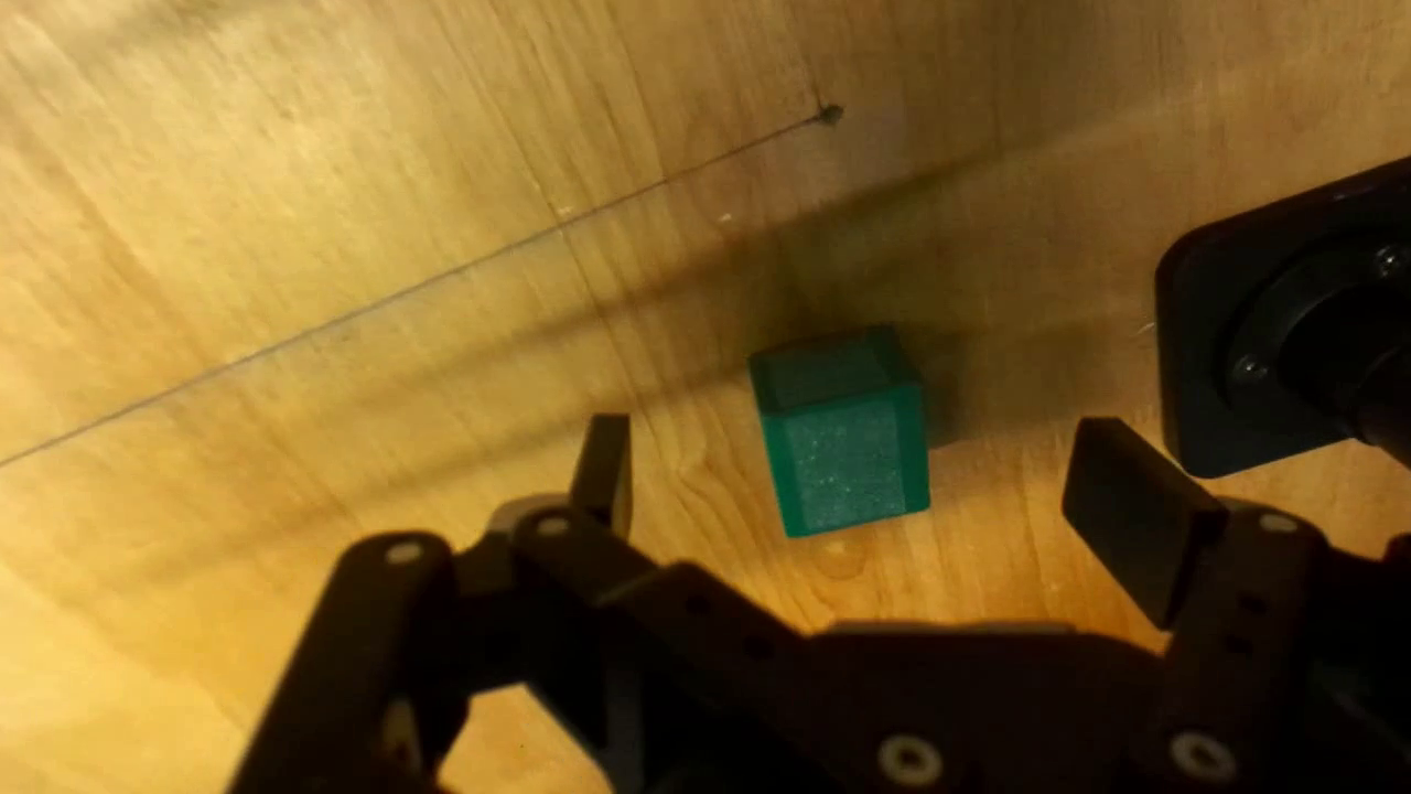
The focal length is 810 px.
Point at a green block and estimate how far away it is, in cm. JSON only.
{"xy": [840, 404], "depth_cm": 18.4}
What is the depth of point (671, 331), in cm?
22.7
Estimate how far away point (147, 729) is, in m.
0.296
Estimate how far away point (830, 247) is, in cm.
21.8
